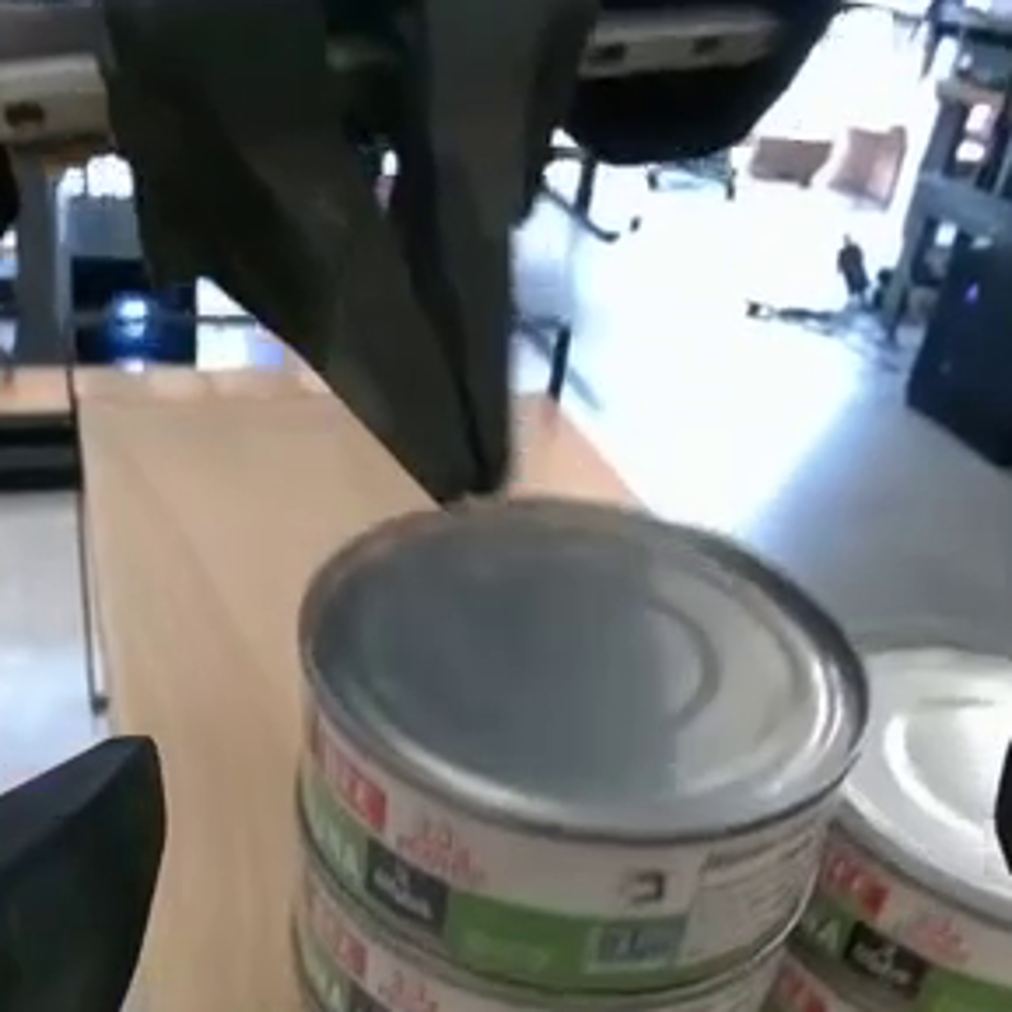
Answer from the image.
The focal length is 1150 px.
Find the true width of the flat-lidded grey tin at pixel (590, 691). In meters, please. 0.077m.
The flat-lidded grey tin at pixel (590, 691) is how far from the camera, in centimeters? 16.0cm.
